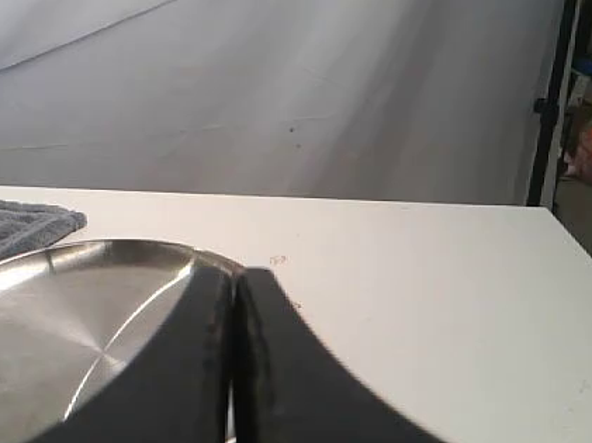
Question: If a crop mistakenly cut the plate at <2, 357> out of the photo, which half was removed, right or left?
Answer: left

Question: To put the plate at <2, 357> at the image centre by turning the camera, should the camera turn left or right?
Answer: left

